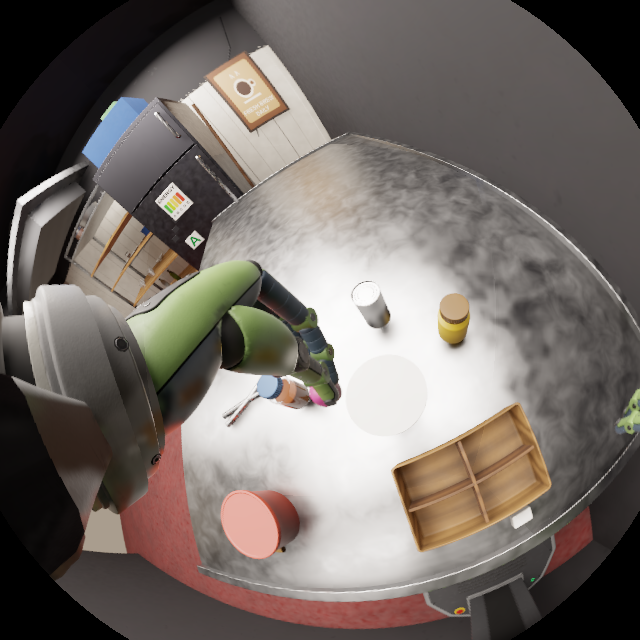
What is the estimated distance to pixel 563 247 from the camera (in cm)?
29.4

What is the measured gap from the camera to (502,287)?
0.359m

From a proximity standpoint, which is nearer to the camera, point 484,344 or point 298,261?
point 484,344

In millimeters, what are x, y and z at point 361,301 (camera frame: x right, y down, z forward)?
(76, -34, 404)

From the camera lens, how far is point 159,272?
2.153 meters

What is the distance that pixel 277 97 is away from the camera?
64.34 inches

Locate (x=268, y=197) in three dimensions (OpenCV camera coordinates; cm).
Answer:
(-31.2, -74.3, 119.8)

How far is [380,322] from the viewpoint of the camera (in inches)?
17.47

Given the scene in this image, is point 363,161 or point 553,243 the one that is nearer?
point 553,243

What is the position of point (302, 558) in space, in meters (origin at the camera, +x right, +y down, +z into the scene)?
(-0.036, 0.489, 0.271)

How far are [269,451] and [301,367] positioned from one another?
1.400 feet

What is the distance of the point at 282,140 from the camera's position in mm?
2109

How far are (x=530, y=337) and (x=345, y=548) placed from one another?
0.525m

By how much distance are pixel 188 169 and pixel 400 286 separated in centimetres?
171.3

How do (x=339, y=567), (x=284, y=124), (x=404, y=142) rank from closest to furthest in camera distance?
(x=339, y=567)
(x=404, y=142)
(x=284, y=124)

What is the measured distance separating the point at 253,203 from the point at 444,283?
1.291 m

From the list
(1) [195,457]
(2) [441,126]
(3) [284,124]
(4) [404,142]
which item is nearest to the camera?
(1) [195,457]

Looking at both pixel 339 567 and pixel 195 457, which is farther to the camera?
pixel 195 457

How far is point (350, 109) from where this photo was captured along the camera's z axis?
3.901 feet

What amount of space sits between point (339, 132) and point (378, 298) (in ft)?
7.866

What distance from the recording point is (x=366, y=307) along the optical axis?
0.398 meters

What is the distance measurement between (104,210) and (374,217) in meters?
3.102

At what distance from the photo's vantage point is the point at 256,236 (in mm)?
972
